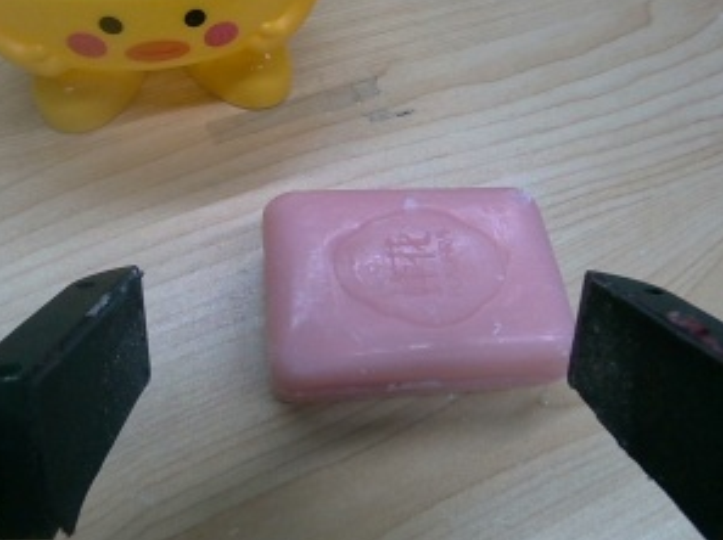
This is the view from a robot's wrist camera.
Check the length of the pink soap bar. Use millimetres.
I'd guess 74 millimeters.

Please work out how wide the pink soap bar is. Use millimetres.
My estimate is 51 millimeters.

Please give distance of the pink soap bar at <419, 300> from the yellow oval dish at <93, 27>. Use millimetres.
approx 106 millimeters

